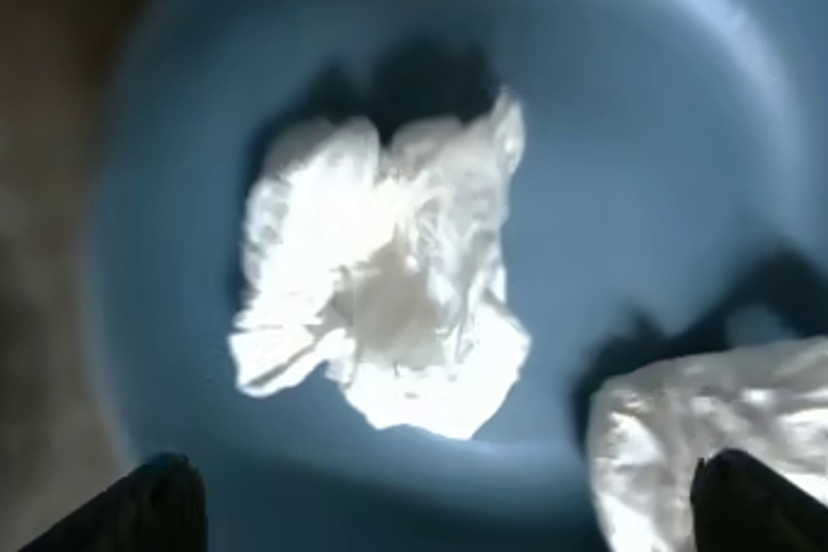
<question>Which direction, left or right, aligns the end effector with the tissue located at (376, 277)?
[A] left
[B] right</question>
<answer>A</answer>
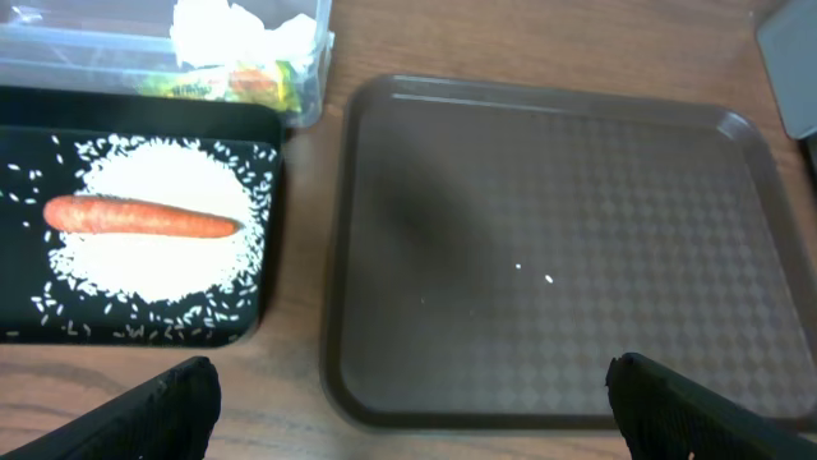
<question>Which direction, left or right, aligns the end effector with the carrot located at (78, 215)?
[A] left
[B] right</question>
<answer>A</answer>
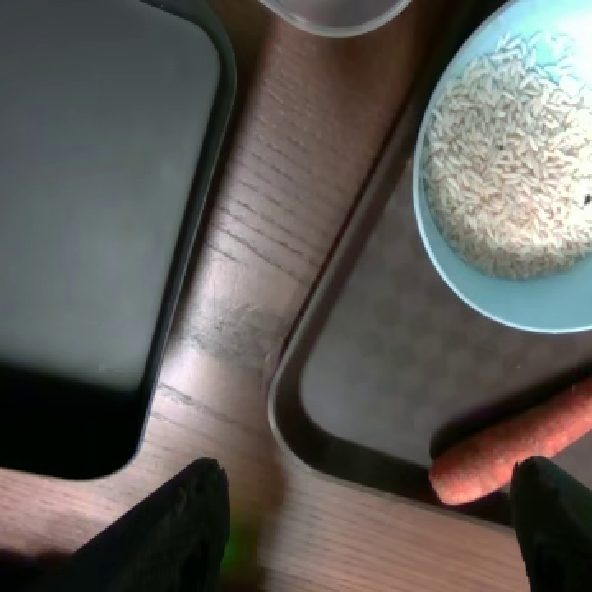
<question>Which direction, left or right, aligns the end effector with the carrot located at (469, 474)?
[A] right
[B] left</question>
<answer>A</answer>
